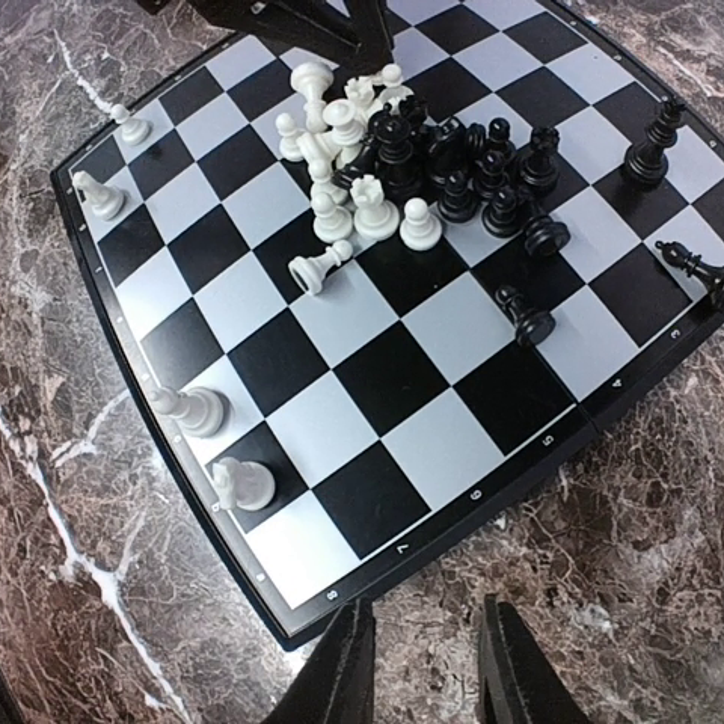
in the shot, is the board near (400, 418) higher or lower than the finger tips Higher.
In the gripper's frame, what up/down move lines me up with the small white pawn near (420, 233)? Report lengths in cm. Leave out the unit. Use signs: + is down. -4.9
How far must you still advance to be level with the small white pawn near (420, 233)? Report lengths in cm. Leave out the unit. 13.0
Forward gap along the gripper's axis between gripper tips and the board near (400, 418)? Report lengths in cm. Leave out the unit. 9.5
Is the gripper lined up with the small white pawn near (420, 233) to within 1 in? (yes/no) No.
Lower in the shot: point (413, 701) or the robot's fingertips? Point (413, 701).
